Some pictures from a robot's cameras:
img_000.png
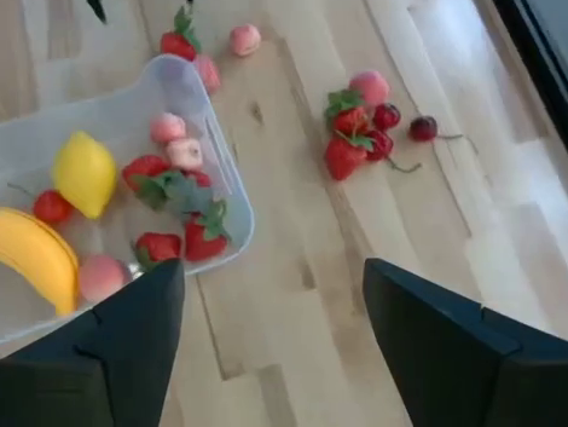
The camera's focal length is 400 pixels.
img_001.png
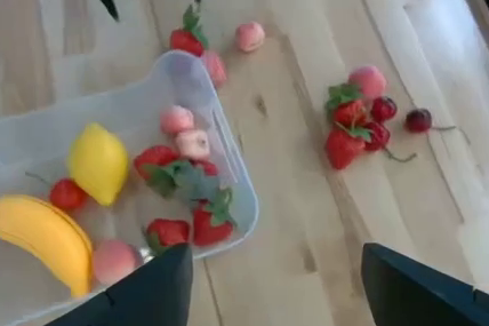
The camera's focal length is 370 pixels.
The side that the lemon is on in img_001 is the left.
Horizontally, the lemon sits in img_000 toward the left.
